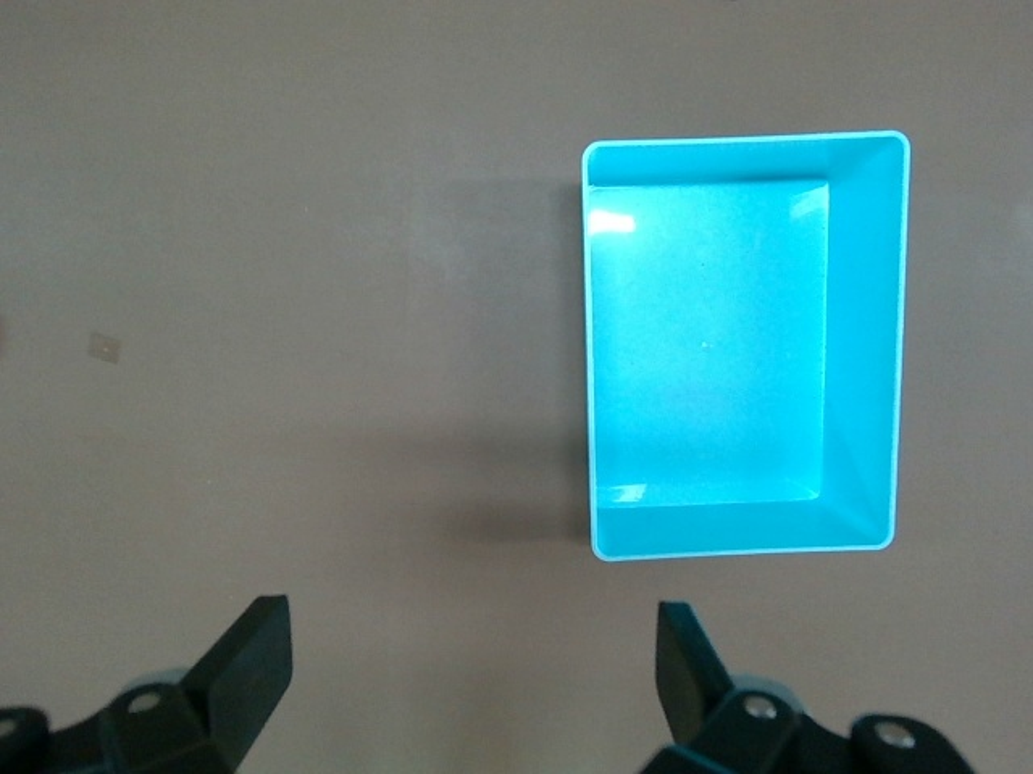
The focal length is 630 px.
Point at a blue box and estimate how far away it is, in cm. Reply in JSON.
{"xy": [744, 257], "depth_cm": 56.2}
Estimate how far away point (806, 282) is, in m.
0.564
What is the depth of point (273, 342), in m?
0.571
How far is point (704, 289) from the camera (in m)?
0.565
